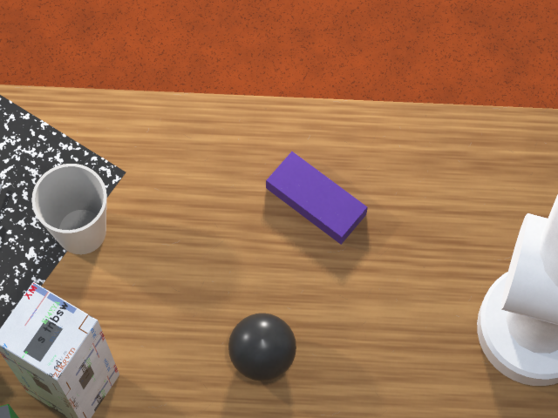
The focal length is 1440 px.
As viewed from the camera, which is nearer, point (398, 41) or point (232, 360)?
point (232, 360)

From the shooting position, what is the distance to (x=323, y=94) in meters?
2.56

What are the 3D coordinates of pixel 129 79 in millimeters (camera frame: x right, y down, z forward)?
(-266, -231, 2567)

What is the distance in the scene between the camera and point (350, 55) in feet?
8.48

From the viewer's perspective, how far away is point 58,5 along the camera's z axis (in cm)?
262.0

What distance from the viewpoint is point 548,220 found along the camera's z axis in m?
1.23

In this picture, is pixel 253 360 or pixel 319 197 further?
pixel 319 197

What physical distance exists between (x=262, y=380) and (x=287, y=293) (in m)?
0.10

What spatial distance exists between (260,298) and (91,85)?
1.18 metres

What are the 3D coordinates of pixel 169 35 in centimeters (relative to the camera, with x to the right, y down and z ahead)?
(-19.7, -31.4, 259.9)

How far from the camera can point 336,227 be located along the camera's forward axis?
4.821ft

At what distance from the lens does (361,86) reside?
8.407 ft

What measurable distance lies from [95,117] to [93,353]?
32.7 centimetres

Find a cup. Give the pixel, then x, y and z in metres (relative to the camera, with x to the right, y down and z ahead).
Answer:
(72, 206), at (-0.213, -0.002, 1.487)

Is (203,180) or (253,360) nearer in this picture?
(253,360)

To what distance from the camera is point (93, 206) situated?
4.858 feet

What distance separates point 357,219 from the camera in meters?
1.47

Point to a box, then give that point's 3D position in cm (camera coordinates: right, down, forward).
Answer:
(57,353), at (-19.2, 12.6, 124.9)

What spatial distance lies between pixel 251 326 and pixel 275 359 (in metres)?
0.04
